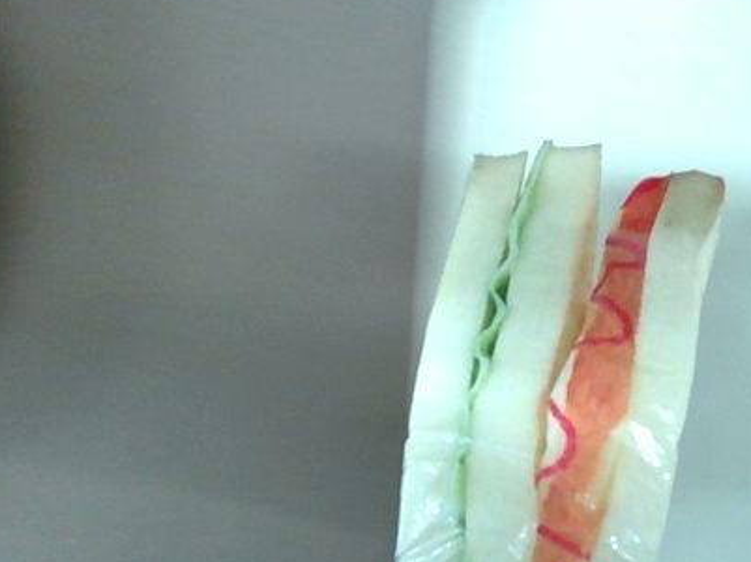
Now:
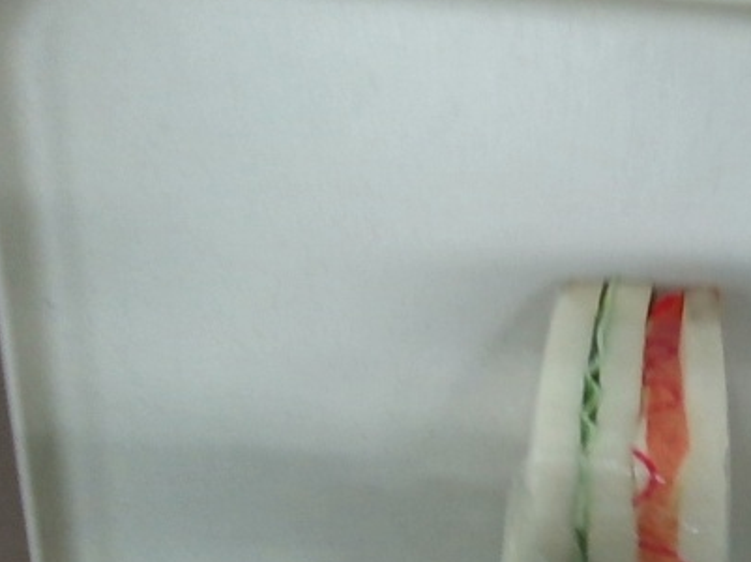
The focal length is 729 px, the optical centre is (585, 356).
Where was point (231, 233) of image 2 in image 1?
hidden
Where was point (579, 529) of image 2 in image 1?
moved
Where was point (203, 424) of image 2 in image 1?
hidden
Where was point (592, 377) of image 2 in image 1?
moved
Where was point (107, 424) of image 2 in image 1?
hidden
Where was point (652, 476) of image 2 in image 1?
moved
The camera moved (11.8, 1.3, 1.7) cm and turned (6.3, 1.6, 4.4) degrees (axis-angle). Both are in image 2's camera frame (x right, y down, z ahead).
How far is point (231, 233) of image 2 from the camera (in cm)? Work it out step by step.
Match in image 1: hidden, so can't triangulate
Depth by eye ≈ 21.9 cm
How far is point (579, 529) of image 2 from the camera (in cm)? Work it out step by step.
Match in image 1: it moved, so can't triangulate
Depth by eye ≈ 16.2 cm
